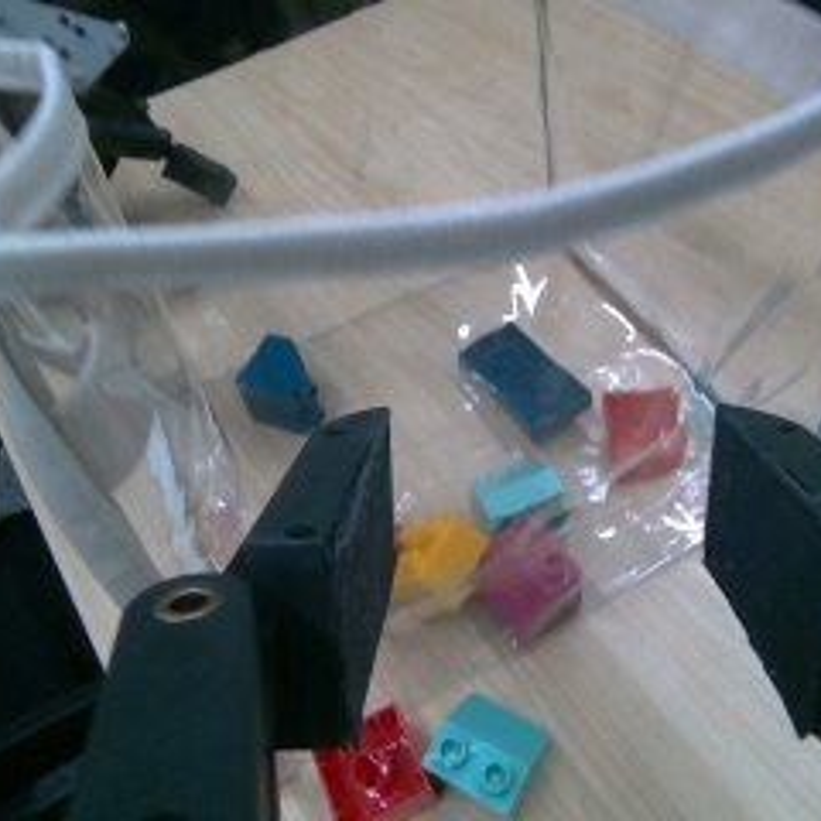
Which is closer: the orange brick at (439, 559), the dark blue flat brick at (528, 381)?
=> The orange brick.
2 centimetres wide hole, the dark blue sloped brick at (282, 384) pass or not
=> No.
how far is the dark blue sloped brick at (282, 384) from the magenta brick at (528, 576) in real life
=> 14.3 centimetres.
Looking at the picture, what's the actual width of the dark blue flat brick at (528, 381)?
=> 3.1 centimetres.
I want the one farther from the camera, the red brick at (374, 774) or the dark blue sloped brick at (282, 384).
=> The dark blue sloped brick.
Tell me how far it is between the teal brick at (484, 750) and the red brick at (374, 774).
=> 4.1 centimetres.
